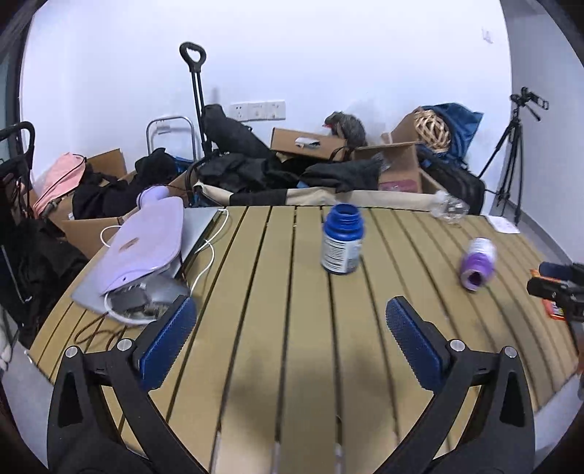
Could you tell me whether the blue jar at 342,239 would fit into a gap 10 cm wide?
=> yes
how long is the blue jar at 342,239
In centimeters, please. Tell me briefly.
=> Looks like 10.7 cm.
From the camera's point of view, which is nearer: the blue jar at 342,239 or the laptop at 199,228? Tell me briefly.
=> Pretty sure it's the blue jar.
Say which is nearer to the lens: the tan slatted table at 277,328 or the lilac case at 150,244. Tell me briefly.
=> the tan slatted table
